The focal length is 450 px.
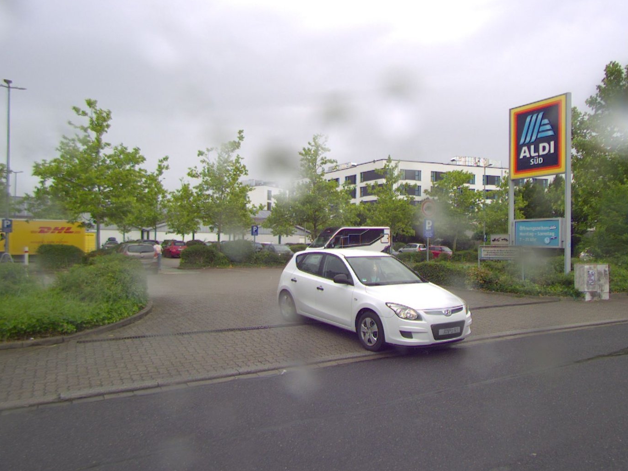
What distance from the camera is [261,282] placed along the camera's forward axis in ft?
50.2

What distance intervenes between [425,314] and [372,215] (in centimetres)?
2959

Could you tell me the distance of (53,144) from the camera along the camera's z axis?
25.7 meters

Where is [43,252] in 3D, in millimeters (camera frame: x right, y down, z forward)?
(-14026, 846, 23819)

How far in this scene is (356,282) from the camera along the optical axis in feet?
24.2

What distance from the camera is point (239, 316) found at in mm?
9180

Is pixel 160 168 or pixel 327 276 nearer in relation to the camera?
pixel 327 276

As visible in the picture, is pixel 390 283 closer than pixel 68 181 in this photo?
Yes

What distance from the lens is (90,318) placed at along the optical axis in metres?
7.52

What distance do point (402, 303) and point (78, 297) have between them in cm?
583

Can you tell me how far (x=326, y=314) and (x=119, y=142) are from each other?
72.0 ft

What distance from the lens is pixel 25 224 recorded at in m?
31.2

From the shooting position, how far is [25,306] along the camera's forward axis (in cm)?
710

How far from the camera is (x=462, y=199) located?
43.0 metres

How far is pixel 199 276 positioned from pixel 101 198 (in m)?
8.62

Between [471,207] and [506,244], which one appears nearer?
[506,244]

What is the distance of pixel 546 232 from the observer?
48.8 feet

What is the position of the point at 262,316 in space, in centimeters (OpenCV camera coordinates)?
(-105, 159, 924)

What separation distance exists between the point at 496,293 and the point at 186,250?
19.8 meters

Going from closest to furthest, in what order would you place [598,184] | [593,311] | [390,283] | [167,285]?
[390,283]
[593,311]
[167,285]
[598,184]

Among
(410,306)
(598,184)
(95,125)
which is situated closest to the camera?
(410,306)

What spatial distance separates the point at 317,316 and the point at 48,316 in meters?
4.32

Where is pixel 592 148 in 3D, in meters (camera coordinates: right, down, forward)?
(14.39, -4.33, 23.05)
